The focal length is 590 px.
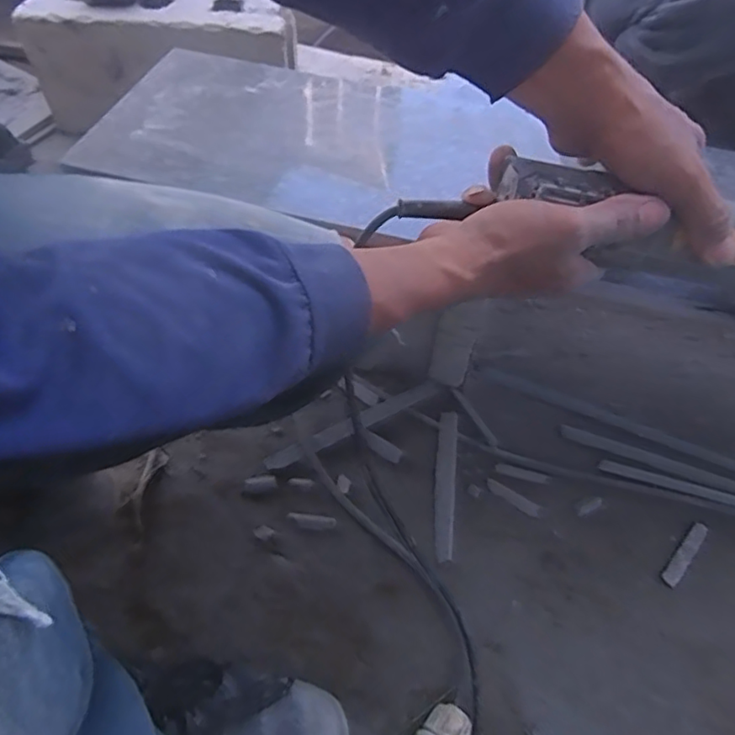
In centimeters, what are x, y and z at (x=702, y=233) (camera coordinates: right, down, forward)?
(20.7, -8.3, 36.7)

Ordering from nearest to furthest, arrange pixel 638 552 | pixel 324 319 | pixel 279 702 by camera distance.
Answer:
1. pixel 324 319
2. pixel 279 702
3. pixel 638 552

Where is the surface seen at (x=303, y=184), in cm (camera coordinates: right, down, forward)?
(-5.7, -16.1, 52.1)

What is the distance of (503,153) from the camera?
39.4cm

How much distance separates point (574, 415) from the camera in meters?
0.675

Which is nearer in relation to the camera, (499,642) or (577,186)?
(577,186)

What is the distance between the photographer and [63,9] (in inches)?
34.35

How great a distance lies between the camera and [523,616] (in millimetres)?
547

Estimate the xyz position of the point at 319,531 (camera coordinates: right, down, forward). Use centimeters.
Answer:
(-4.8, 16.2, 58.9)

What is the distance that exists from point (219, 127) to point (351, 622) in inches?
18.90

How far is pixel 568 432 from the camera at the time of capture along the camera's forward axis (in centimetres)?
66.3

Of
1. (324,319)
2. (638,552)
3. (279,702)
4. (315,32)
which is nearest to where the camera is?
(324,319)

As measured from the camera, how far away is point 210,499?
0.618 meters

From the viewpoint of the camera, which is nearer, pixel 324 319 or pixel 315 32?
pixel 324 319

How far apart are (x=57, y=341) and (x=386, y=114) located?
1.495 feet

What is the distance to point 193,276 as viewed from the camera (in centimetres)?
27.8

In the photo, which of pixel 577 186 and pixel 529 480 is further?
pixel 529 480

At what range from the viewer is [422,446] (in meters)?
0.642

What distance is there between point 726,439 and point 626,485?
15.1cm

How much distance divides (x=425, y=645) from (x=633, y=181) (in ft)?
1.364

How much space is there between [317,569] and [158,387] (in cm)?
37.7

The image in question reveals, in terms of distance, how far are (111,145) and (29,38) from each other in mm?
534

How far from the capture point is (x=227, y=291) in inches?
11.00
